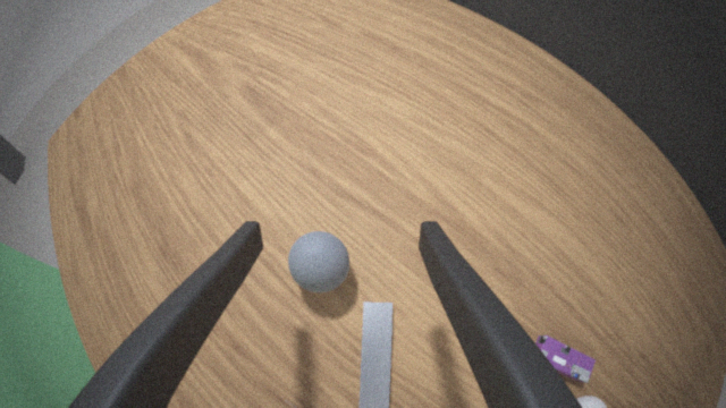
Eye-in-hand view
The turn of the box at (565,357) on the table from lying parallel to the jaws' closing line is 32 deg.
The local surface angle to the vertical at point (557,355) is 90 deg.
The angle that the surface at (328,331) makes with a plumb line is 90 deg.
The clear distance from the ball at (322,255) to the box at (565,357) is 15.4 cm.
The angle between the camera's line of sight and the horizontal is 65 deg.
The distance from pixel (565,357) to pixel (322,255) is 19.9 cm.
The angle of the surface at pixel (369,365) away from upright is 90 deg.
